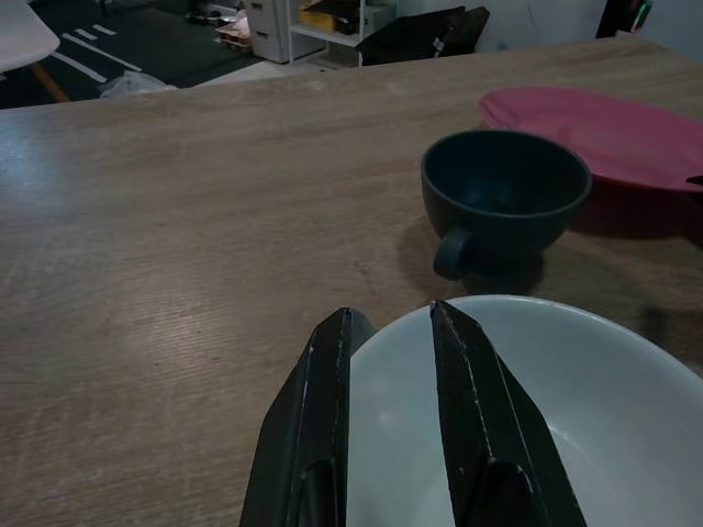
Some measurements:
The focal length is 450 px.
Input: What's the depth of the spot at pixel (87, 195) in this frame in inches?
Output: 14.1
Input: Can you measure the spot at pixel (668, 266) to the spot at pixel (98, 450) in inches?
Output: 13.1
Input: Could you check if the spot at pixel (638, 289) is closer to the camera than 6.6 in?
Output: Nope.
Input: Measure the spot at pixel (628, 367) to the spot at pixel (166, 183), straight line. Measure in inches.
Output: 13.6
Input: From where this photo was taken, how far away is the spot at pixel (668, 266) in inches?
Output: 11.0
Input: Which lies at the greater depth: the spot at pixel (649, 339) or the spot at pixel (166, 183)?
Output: spot at pixel (166, 183)
